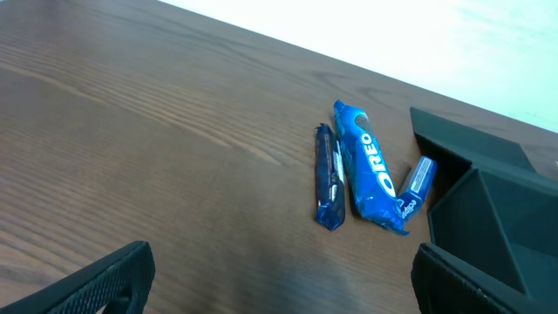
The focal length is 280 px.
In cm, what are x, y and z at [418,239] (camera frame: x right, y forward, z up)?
(14.1, 29.3, -8.5)

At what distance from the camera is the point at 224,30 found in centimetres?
55.7

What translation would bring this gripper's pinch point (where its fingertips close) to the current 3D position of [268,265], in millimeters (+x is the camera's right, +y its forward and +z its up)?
(-10, 143, -57)

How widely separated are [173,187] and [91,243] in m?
0.080

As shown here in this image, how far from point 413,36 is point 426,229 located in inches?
16.01

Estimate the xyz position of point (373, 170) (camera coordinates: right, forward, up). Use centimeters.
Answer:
(9.5, 29.3, -1.3)

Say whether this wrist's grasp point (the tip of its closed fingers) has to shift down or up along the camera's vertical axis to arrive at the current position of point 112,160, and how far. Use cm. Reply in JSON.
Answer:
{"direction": "up", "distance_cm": 3.1}

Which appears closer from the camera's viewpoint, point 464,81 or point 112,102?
point 112,102

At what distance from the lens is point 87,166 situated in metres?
0.267

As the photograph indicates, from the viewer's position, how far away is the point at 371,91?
513mm

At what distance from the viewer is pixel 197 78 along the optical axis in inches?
16.33

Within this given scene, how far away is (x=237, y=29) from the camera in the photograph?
1.887 ft

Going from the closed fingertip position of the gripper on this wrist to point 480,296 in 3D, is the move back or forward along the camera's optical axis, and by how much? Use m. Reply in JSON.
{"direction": "back", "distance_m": 0.031}

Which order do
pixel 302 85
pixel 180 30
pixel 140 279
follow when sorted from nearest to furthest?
pixel 140 279 < pixel 302 85 < pixel 180 30

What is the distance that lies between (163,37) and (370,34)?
388 millimetres

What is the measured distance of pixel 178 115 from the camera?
0.347 m

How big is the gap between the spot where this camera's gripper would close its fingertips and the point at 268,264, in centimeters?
15.5

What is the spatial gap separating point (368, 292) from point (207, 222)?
0.152m

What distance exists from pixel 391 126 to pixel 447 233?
0.666ft

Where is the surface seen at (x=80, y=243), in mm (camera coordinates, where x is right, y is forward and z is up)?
(-156, 217, -66)

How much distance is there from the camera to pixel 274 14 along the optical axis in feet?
1.871

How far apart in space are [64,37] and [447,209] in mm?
560

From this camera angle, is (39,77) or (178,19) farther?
(178,19)

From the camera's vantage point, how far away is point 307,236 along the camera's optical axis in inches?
10.47

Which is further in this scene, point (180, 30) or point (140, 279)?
point (180, 30)

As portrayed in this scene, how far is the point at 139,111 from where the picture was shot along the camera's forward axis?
33.8 cm

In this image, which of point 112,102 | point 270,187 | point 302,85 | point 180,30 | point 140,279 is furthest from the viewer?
point 180,30
